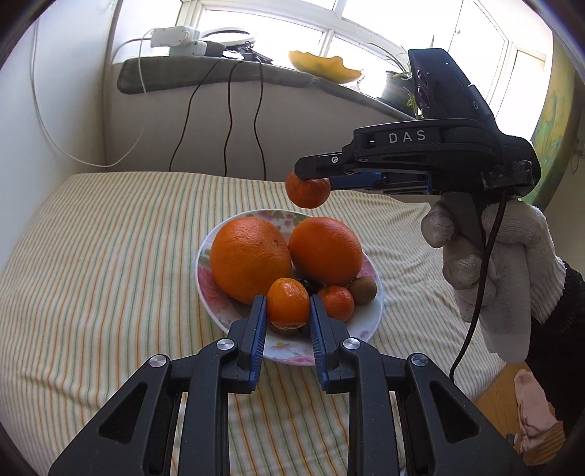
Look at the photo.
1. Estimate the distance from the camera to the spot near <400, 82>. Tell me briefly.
Around 41.2 cm.
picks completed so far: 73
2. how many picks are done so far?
73 picks are done so far.
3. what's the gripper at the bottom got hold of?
It has a small round orange fruit between its black jaws.
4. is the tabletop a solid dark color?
No, it's light with thin stripes.
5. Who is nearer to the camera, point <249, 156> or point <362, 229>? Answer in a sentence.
The closer one is point <362, 229>.
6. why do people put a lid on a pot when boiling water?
The lid traps heat, so the water boils faster.
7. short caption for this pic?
Robot gripper picking fruit from a plate
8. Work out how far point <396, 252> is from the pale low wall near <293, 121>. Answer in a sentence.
It's about 34.6 cm.
